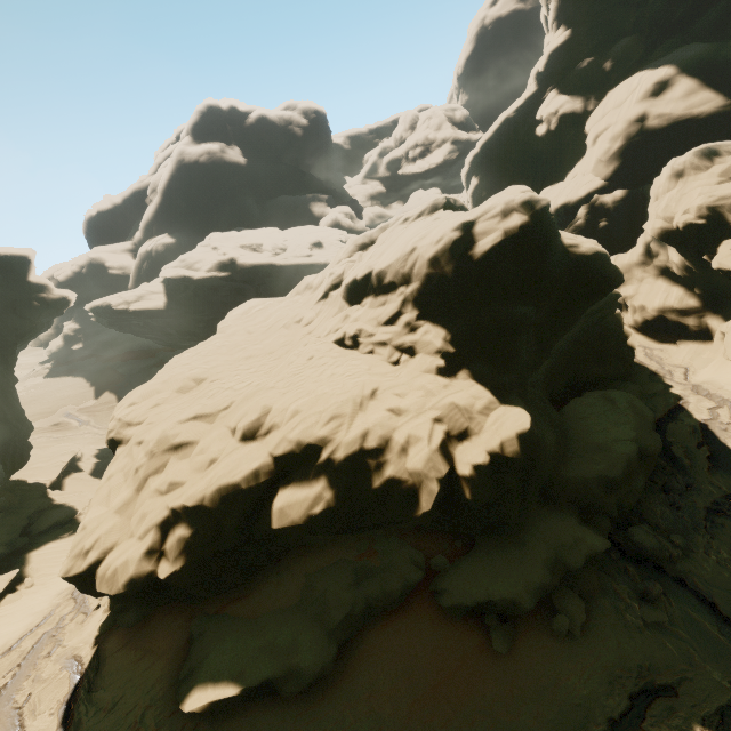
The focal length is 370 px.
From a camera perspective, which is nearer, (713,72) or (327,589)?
(327,589)

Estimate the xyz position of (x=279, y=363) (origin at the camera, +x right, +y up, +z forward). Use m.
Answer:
(-4.00, 0.08, 16.94)

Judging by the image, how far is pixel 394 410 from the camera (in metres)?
11.4

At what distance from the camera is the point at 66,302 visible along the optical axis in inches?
1332

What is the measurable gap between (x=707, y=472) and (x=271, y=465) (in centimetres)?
1611

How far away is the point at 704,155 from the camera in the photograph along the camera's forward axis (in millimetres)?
20359

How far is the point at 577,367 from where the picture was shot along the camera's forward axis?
18953mm

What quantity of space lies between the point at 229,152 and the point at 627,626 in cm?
8965

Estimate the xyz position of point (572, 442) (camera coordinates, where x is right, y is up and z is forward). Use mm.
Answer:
(7914, -2943, 13953)

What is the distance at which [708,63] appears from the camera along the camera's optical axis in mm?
25938

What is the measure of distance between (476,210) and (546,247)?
2.77m

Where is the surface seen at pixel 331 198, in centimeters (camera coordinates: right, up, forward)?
(-720, 3577, 7812)

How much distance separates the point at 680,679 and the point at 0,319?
140 feet

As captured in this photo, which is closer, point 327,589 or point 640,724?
point 640,724

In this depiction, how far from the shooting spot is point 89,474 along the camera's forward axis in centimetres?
3656

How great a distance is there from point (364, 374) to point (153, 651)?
11.1 metres

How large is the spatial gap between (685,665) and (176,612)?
1434 cm

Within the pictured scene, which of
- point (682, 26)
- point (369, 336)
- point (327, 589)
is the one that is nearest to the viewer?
point (327, 589)

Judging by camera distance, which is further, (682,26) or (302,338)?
(682,26)

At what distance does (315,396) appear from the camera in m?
12.2

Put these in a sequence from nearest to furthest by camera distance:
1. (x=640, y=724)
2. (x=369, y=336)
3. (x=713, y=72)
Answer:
(x=640, y=724) → (x=369, y=336) → (x=713, y=72)

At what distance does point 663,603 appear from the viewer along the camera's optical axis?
1006cm

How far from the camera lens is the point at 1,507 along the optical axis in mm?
26234
